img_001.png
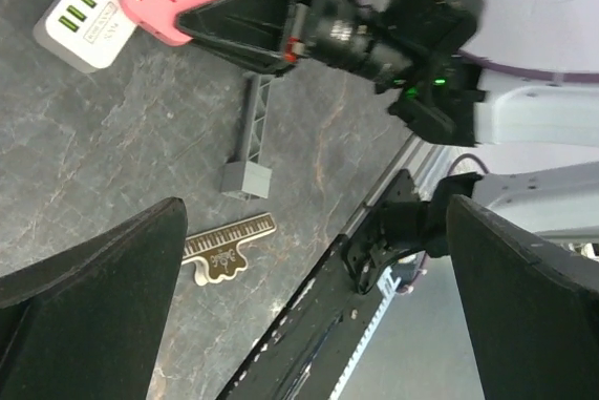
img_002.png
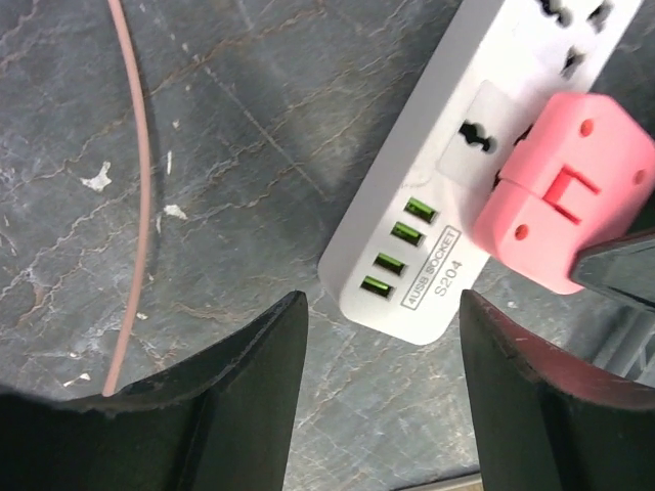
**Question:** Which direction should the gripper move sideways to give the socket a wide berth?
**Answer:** Left.

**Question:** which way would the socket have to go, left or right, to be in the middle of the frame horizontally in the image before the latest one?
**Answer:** Right.

